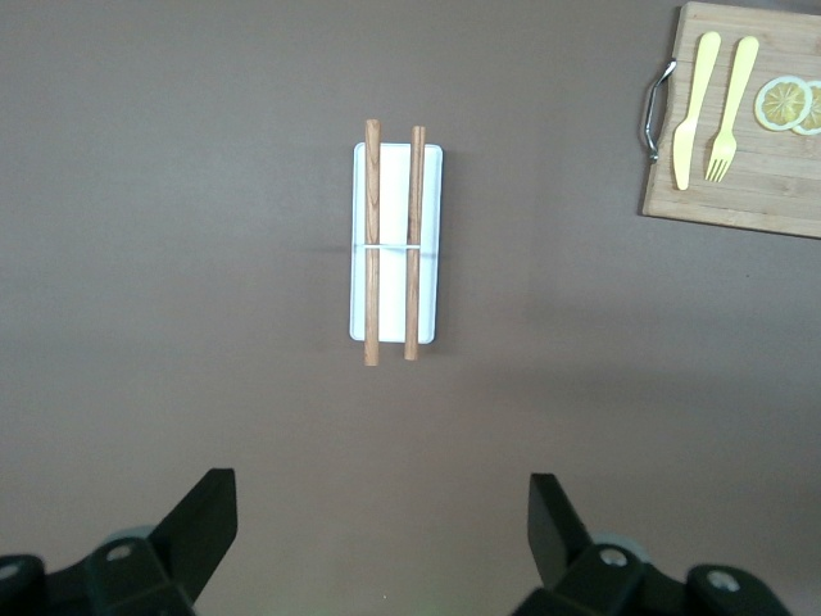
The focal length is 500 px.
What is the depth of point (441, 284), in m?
0.62
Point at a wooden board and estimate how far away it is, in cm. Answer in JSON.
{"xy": [767, 191], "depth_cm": 58.4}
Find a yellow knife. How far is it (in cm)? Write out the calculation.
Pixel: (711, 41)
Edges: (676, 180), (709, 33)
Apparent span = sqrt((709 - 676)**2 + (180 - 33)**2) = 151 px
Physical span ~ 16.5 cm
Distance = focal length * physical span / apparent span = 500 * 16.5 / 151 = 54.6 cm
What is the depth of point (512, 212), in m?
0.61
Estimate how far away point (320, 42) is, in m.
0.58
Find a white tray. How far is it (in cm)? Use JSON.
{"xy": [394, 154], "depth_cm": 58.6}
